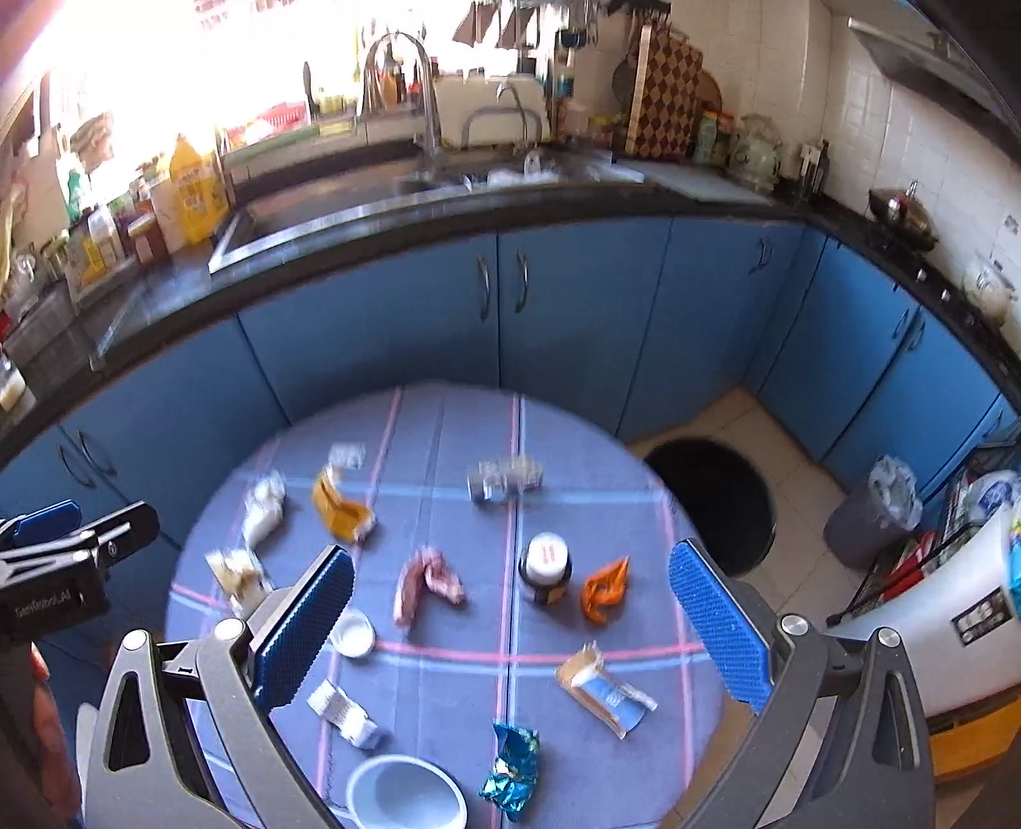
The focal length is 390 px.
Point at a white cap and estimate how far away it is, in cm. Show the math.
Pixel: (547, 551)
Opposite edges: (526, 554), (566, 563)
Apparent size = √((566 − 526)² + (563 − 554)²) = 41 px
Real size ≈ 3.1 cm
Distance from the camera = focal length × real size / apparent size = 390 × 3.1 / 41 = 29.5 cm
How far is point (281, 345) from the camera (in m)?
0.458
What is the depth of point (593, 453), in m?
0.432
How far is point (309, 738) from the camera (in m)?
0.229
